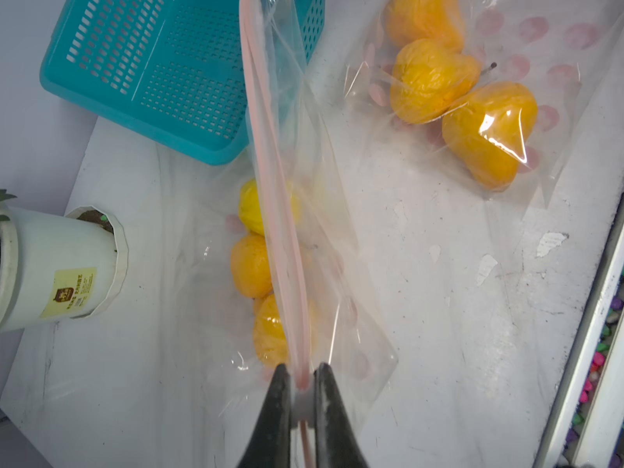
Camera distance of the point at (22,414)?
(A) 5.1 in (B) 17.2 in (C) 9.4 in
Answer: B
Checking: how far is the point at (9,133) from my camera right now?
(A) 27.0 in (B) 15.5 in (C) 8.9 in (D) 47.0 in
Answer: B
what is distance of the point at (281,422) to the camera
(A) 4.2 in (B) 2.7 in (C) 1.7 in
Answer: B
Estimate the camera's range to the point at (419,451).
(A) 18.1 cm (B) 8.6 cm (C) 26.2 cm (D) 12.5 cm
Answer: C
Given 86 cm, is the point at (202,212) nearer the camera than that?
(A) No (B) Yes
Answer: B
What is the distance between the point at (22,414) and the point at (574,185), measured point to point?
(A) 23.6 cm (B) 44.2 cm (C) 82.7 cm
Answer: C
